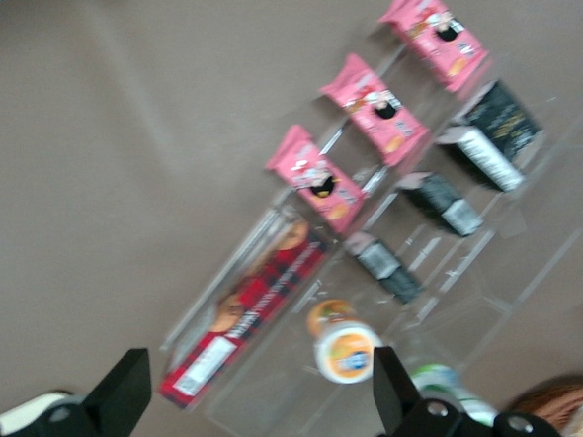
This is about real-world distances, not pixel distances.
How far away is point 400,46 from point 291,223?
26.4 cm

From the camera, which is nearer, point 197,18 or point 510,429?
point 510,429

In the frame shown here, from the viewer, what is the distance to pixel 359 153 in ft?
1.605

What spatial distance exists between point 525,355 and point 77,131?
0.683m

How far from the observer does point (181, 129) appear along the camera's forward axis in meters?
0.471

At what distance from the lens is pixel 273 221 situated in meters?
0.489

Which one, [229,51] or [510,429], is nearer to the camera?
[510,429]

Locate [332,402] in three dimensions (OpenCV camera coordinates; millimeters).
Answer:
(58, 261, 535)

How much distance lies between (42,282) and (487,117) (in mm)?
554

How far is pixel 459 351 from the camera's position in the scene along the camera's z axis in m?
0.542

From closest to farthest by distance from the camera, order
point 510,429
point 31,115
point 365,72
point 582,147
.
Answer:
1. point 510,429
2. point 365,72
3. point 31,115
4. point 582,147

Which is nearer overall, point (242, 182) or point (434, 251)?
point (242, 182)

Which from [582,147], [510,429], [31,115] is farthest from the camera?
[582,147]

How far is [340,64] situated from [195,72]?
0.180m

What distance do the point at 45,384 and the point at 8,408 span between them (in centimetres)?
6.0

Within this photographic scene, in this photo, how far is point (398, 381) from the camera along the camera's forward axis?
0.112 metres

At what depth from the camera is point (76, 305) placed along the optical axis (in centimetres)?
48.8

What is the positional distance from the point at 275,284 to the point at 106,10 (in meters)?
0.378

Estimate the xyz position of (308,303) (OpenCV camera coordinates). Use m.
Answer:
(0.022, 0.110, 0.495)

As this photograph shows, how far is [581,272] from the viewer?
0.541 meters

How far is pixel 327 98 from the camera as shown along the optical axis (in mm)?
480

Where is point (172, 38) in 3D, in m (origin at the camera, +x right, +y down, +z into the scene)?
(-0.144, -0.218, 0.457)

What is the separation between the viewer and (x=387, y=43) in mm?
478
